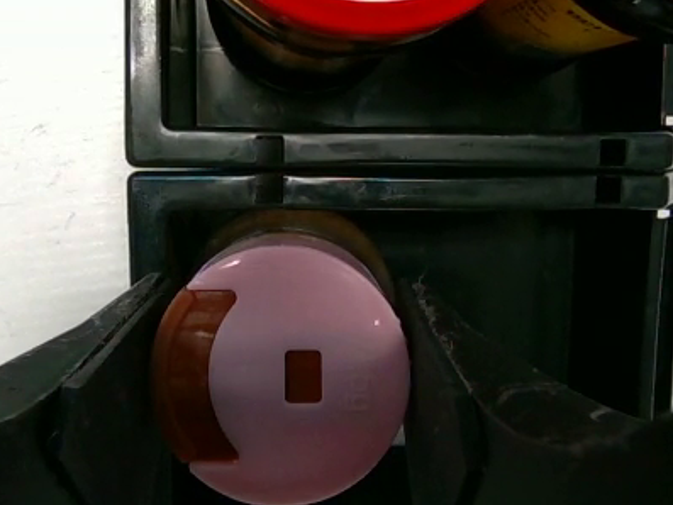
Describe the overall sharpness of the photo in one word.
Soft
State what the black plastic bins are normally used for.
Storing and sorting items
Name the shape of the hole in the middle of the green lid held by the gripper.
The lid is pink; its hole is rectangular.
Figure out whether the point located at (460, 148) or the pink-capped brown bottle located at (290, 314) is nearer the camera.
The pink-capped brown bottle.
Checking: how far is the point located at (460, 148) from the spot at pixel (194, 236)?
Approx. 2.8 in.
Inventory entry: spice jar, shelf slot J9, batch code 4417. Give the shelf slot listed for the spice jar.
The spice jar is listed in shelf slot J9.
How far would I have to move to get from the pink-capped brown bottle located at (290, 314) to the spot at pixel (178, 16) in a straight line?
Approx. 3.5 in.
